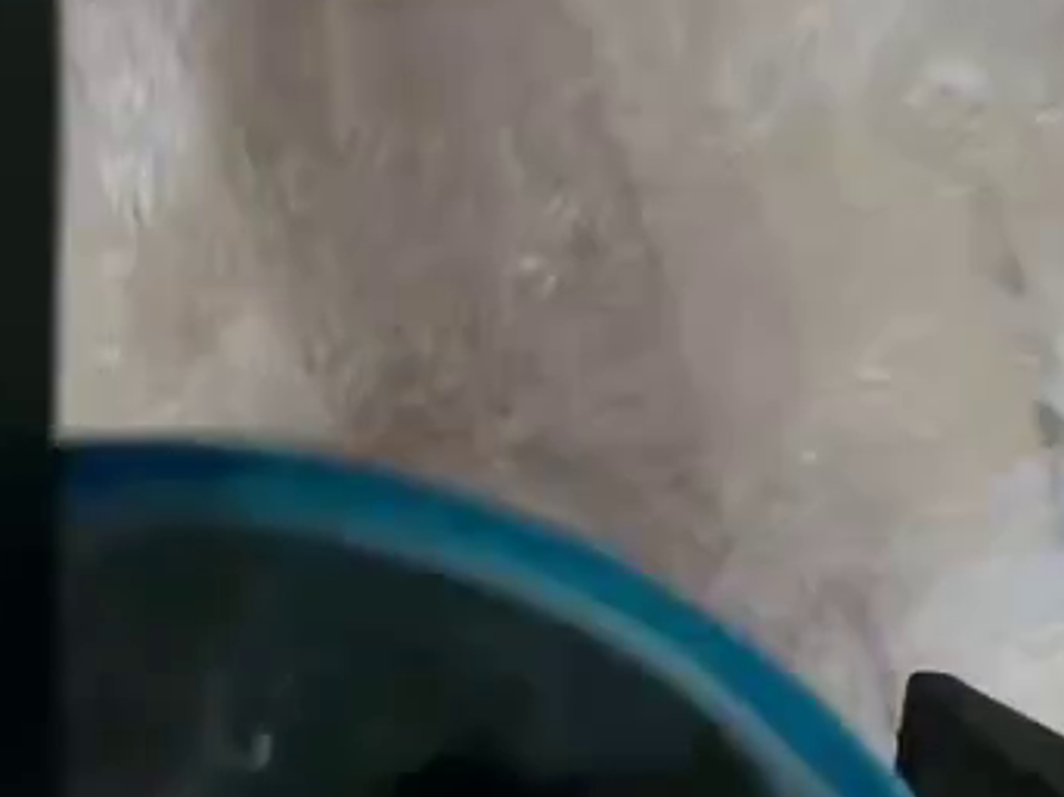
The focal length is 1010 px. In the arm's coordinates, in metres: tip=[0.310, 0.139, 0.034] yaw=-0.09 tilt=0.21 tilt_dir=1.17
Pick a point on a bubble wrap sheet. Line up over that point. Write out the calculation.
Bubble wrap sheet: at (1031, 314)
Going straight down, the gripper lands at: (699, 626)
Gap right in the image ≈ 0.048 m
Gap up in the image ≈ 0.046 m
Image right, in the arm's axes = (cos(yaw), sin(yaw)) = (cos(-0.09), sin(-0.09)) = (0.996, -0.090)
Image up, in the arm's axes = (-sin(yaw), cos(yaw)) = (0.090, 0.996)
Move = gap right × image right + gap up × image up = 0.048 × (0.996, -0.090) + 0.046 × (0.090, 0.996) = (0.052, 0.041) m
Goal = tip + move = (0.310, 0.139) + (0.052, 0.041) = (0.362, 0.180) m
Length of the move = √(0.052² + 0.041²) = 0.066 m
Lined up to begin with (within 0.02 m)? 0.066 ≥ 0.02, so no
